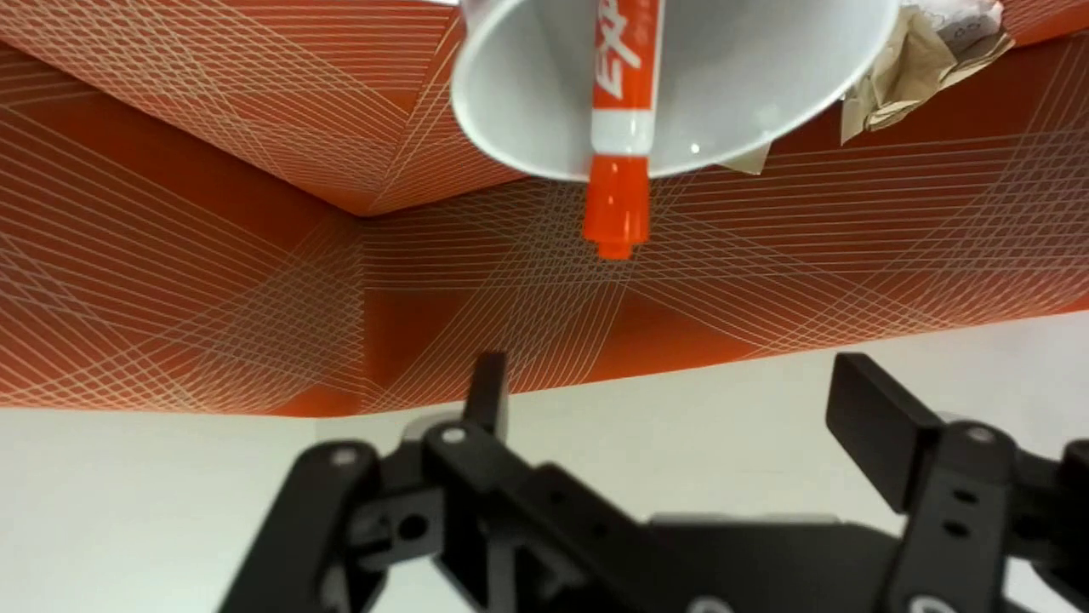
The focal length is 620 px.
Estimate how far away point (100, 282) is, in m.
0.685
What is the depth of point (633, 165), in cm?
17.2
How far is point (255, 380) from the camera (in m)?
0.908
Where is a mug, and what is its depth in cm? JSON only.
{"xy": [766, 58], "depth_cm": 16.0}
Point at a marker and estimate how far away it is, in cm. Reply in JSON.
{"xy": [622, 39], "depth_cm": 16.8}
